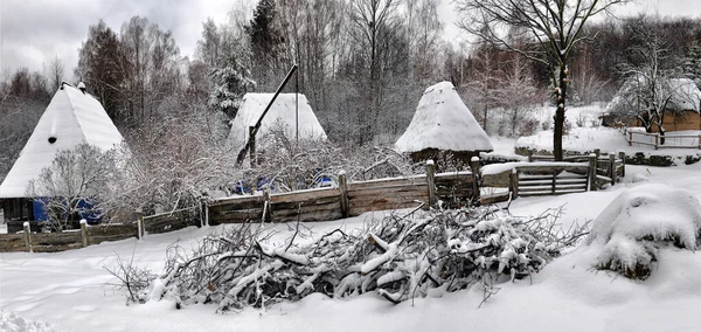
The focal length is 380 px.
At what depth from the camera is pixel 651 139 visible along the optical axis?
27109 mm

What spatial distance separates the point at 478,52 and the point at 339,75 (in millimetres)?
19982

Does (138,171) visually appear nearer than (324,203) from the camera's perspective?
No

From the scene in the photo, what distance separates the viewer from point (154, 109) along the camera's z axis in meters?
38.6

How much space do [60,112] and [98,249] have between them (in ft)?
37.6

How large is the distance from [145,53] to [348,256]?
143ft

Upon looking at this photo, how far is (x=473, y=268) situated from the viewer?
3699 millimetres

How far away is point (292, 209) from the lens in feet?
34.8

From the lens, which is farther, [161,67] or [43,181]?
[161,67]

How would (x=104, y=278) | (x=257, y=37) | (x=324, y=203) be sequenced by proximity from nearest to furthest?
(x=104, y=278) → (x=324, y=203) → (x=257, y=37)

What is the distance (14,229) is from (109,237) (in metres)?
9.26

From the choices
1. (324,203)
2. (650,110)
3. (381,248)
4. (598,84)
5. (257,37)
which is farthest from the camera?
(598,84)

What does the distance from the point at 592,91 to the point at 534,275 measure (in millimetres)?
54633

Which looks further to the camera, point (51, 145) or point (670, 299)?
point (51, 145)

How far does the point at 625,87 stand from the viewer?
3009 cm

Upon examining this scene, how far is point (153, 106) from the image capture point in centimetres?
3866

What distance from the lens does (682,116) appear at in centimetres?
3141

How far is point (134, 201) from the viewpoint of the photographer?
12555 millimetres

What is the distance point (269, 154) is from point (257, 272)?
1040 cm

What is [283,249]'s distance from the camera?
165 inches

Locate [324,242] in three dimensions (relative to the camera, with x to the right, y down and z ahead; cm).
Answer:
(-33, 95, 478)

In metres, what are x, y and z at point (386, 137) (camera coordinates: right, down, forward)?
(3.07, -2.47, 33.19)

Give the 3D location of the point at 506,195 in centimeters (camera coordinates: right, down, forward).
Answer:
(456, 87, 1124)
